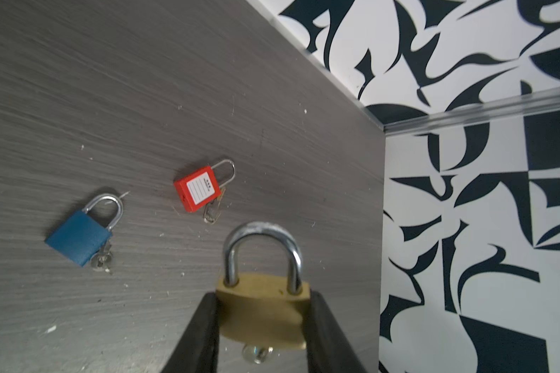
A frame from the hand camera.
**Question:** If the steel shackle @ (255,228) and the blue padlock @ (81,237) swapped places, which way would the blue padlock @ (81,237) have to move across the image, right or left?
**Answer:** right

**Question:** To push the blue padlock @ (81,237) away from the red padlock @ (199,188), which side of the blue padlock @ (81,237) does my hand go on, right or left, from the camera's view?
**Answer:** right

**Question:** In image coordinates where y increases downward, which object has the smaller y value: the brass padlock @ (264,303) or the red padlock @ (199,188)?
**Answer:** the red padlock

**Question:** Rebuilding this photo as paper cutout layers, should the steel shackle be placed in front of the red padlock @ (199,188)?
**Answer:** yes

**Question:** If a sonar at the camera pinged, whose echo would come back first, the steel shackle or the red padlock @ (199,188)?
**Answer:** the steel shackle

